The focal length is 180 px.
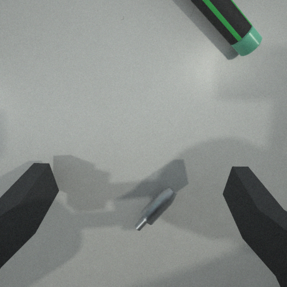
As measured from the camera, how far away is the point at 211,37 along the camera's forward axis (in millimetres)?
113

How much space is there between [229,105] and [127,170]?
0.087 m

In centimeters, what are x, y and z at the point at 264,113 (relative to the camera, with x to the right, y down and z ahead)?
(9.2, -2.3, 13.5)

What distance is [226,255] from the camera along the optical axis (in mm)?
169

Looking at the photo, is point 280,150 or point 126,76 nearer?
point 126,76

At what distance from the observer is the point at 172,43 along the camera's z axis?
0.360 feet

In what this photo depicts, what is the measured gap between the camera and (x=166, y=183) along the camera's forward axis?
0.136 metres

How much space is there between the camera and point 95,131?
11.5 centimetres

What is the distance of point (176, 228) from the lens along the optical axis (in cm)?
14.9

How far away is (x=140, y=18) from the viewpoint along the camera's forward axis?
10.3 centimetres

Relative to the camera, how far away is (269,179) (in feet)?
0.505

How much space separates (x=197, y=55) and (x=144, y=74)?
0.036m

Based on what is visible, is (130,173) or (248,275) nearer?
(130,173)

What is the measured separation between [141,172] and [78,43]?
91 millimetres

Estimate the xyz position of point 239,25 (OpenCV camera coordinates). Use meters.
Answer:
(0.054, -0.067, 0.101)

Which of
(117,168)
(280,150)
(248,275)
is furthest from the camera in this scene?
(248,275)

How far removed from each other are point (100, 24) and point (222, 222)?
17.6 centimetres
